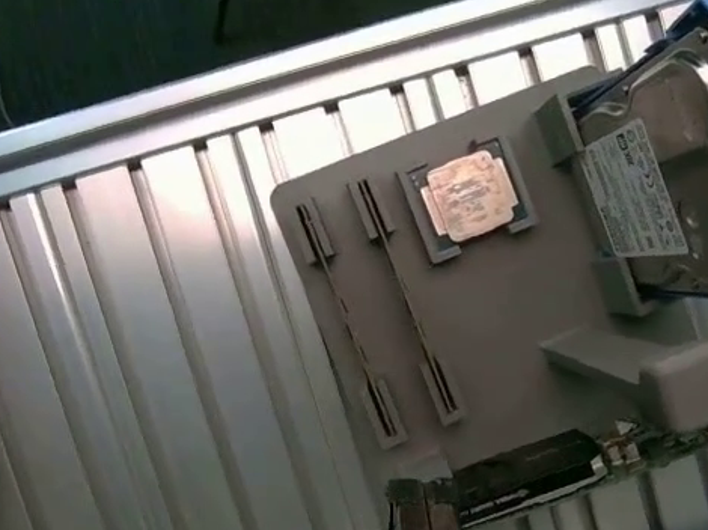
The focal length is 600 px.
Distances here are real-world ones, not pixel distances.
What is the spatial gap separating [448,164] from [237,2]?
1017 millimetres

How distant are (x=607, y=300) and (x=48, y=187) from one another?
33.1 centimetres

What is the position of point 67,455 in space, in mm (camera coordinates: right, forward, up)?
(-170, 352, -113)

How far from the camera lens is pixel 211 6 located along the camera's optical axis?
1201mm

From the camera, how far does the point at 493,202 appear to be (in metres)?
0.330

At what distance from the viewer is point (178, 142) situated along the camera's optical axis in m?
0.352

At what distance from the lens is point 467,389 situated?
340 mm

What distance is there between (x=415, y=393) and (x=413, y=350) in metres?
0.025

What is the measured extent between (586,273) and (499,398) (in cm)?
9.0

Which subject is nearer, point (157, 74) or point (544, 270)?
point (544, 270)

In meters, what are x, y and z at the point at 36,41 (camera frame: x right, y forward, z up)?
(-0.625, 1.223, 0.441)

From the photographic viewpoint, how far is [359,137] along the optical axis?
13.84 inches

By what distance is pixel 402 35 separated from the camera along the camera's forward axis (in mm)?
350

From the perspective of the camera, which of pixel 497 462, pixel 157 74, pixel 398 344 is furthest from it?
pixel 157 74

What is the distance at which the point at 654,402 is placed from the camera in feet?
0.697

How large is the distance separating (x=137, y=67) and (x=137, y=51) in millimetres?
29

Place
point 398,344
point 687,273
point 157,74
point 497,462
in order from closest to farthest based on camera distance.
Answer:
point 687,273 < point 497,462 < point 398,344 < point 157,74

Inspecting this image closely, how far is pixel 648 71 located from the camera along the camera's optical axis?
23.6 centimetres

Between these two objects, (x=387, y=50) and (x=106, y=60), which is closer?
(x=387, y=50)

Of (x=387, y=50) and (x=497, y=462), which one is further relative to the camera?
(x=387, y=50)

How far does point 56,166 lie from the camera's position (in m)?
0.353

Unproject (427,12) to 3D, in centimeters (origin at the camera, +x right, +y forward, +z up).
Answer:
(4.3, 35.1, 14.6)

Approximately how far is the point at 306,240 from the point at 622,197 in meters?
0.163
